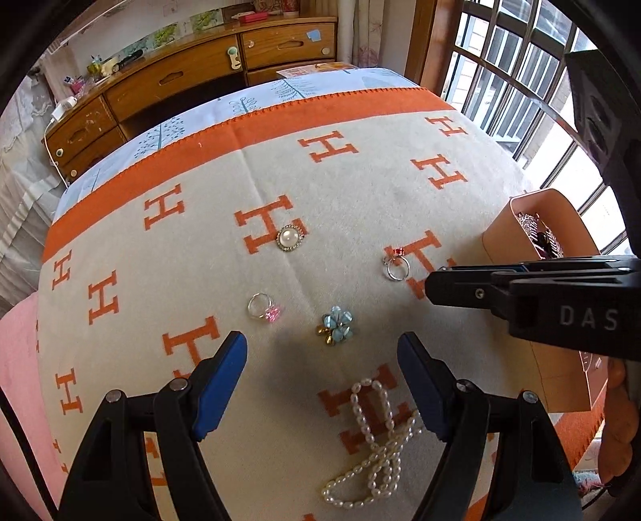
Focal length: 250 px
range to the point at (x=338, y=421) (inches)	5.0
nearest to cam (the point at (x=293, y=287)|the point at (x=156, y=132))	point at (x=293, y=287)
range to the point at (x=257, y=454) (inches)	4.6
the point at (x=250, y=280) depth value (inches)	6.5
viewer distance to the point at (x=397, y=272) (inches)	6.5
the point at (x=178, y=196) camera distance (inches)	7.9
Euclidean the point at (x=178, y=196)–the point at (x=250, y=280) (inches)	4.8
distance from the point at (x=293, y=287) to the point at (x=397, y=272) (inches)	2.8
